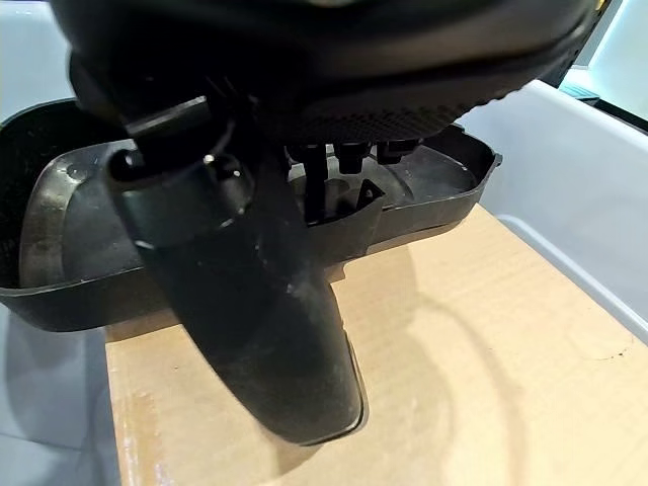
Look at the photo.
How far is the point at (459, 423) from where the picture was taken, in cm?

14.5 cm, roughly.

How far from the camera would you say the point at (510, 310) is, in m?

Approximately 0.193 m.

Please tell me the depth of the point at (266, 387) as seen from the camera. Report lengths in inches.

About 3.2 in.

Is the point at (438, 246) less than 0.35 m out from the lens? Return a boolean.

true

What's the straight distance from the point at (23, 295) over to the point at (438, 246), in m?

Roughly 0.228 m.

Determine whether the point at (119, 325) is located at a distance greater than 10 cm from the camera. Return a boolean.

true

